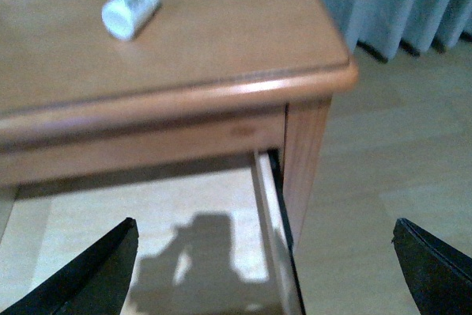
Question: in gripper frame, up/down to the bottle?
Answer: Up 49 millimeters

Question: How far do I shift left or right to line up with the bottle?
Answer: Left 97 millimeters

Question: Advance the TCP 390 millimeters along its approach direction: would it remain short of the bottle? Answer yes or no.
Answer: No

